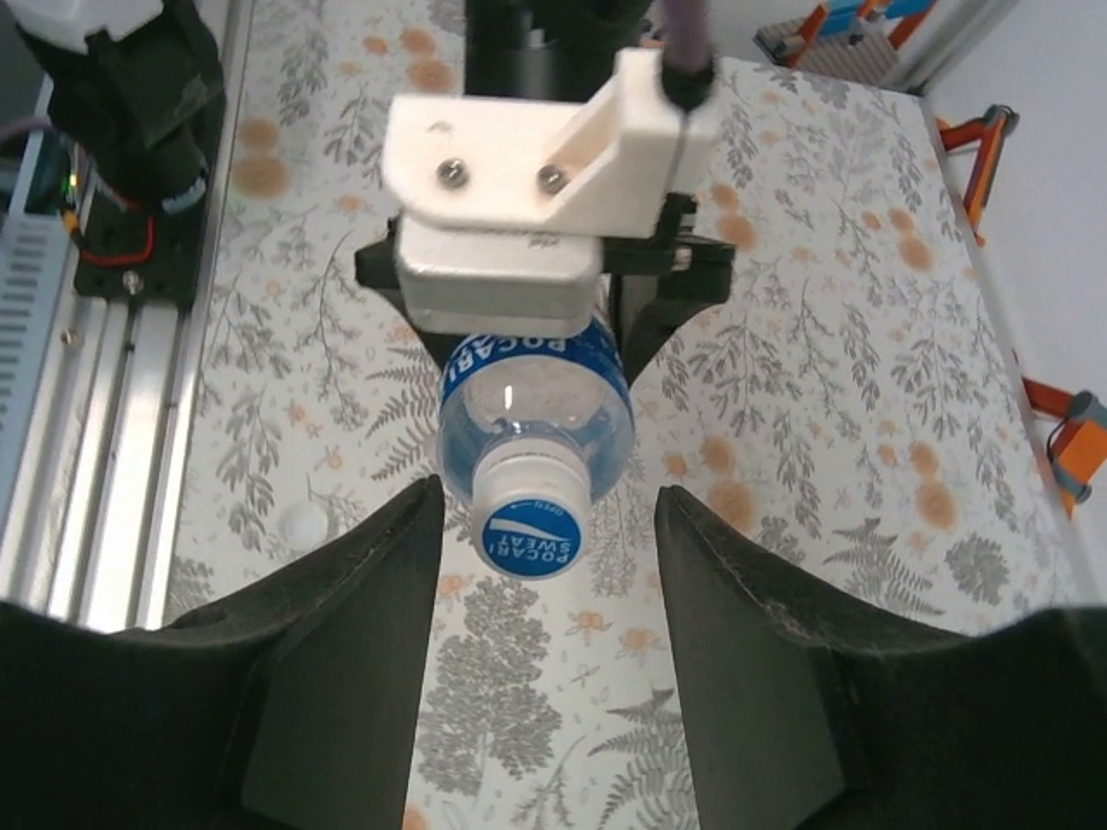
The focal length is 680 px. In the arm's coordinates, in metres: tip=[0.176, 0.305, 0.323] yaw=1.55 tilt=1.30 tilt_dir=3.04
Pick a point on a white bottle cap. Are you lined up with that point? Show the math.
White bottle cap: at (531, 488)
Spot straight below the gripper: (528, 521)
Offset right in the image ≈ 0.001 m
Offset up in the image ≈ 0.008 m
Image right, in the arm's axes = (cos(yaw), sin(yaw)) = (cos(1.55), sin(1.55)) = (0.021, 1.000)
Image up, in the arm's axes = (-sin(yaw), cos(yaw)) = (-1.000, 0.021)
Move = offset right · image right + offset up · image up = 0.001 · (0.021, 1.000) + 0.008 · (-1.000, 0.021) = (-0.008, 0.001) m
New position = tip + move = (0.176, 0.305) + (-0.008, 0.001) = (0.168, 0.306) m
Length of the move = √((-0.008)² + 0.001²) = 0.008 m
Lined up (within 0.02 m)? 0.008 < 0.02, so yes
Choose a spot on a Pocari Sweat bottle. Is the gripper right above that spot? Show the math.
Pocari Sweat bottle: at (537, 436)
Spot straight below the gripper: (528, 521)
Offset right in the image ≈ 0.004 m
Offset up in the image ≈ 0.024 m
Image right, in the arm's axes = (cos(yaw), sin(yaw)) = (cos(1.55), sin(1.55)) = (0.021, 1.000)
Image up, in the arm's axes = (-sin(yaw), cos(yaw)) = (-1.000, 0.021)
Move = offset right · image right + offset up · image up = 0.004 · (0.021, 1.000) + 0.024 · (-1.000, 0.021) = (-0.024, 0.005) m
New position = tip + move = (0.176, 0.305) + (-0.024, 0.005) = (0.152, 0.310) m
Length of the move = √((-0.024)² + 0.005²) = 0.025 m
Lined up (within 0.02 m)? 0.025 ≥ 0.02, so no
